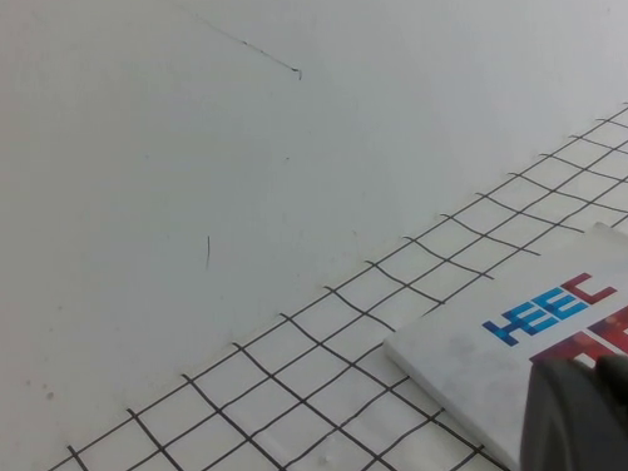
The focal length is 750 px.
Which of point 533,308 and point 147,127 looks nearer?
point 147,127

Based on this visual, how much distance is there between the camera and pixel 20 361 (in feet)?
1.679

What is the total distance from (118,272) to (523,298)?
0.327 metres

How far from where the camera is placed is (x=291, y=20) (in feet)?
1.881

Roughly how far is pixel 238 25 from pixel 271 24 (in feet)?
0.096

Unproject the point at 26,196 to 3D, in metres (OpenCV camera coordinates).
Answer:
(-0.184, -0.025, 0.480)

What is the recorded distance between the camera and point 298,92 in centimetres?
59.9

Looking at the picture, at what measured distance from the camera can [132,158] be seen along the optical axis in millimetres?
520

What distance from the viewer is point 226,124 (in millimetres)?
563

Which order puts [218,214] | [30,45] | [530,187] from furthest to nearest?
[530,187] → [218,214] → [30,45]

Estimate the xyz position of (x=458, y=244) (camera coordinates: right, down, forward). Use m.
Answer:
(0.135, 0.009, 0.719)

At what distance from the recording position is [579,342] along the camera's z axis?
575 mm

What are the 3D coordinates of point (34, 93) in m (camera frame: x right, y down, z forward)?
(-0.173, -0.088, 0.464)

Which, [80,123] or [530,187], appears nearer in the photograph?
[80,123]

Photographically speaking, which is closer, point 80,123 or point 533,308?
point 80,123

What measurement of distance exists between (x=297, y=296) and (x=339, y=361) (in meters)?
0.082

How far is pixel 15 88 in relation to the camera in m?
0.455

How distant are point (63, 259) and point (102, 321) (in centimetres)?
6.0

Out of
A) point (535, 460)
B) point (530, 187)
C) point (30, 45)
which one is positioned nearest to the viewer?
point (535, 460)

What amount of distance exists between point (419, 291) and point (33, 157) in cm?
34.6

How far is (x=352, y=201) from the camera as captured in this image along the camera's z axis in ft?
2.211

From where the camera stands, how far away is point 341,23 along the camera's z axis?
60.6 cm

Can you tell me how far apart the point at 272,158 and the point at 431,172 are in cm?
19.6
